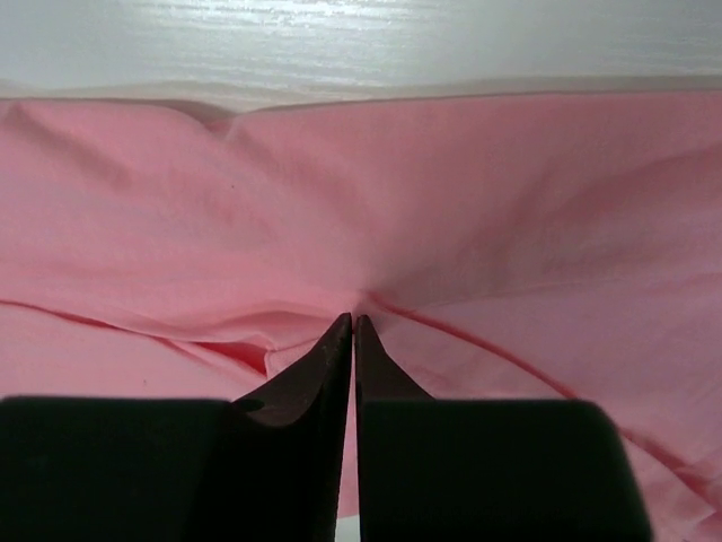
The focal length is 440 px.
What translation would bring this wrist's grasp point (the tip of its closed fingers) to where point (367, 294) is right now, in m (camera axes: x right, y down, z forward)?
(0.004, -0.009, 0.016)

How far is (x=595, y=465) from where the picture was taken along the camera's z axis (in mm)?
31

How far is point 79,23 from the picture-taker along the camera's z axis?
13.1 centimetres

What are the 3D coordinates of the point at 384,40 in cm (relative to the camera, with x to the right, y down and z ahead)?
(0.4, -6.2, 12.0)

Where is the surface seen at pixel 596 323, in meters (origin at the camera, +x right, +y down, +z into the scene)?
(0.080, 0.020, 0.156)

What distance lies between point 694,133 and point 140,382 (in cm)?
25.0

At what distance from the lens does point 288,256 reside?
16.1cm

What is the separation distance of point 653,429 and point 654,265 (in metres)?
0.082

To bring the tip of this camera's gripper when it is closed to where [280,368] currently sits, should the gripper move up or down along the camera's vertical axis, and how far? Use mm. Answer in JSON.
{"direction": "down", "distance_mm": 25}

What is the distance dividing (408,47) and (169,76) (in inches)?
2.91

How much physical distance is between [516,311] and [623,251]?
0.130 feet

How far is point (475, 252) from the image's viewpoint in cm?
14.7

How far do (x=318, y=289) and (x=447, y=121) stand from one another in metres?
0.077

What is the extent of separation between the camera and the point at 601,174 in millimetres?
128

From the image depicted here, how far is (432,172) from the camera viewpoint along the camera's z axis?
13.6cm

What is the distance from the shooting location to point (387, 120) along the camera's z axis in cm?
13.1

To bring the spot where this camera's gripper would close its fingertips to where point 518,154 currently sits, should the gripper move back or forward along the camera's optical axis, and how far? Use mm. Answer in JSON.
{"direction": "back", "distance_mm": 22}

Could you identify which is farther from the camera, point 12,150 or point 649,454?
point 649,454

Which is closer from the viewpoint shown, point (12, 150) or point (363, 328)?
point (363, 328)

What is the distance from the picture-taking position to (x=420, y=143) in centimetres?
13.2

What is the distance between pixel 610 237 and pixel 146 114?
0.500 feet

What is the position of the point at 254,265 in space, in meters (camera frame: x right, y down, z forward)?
(-0.044, -0.001, 0.168)

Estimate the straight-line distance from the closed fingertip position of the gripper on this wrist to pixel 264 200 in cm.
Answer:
5.2

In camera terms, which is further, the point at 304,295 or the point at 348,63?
the point at 304,295

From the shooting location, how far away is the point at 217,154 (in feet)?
0.474

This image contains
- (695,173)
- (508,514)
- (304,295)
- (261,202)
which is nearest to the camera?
(508,514)

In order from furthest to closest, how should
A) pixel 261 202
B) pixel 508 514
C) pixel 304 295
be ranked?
1. pixel 304 295
2. pixel 261 202
3. pixel 508 514
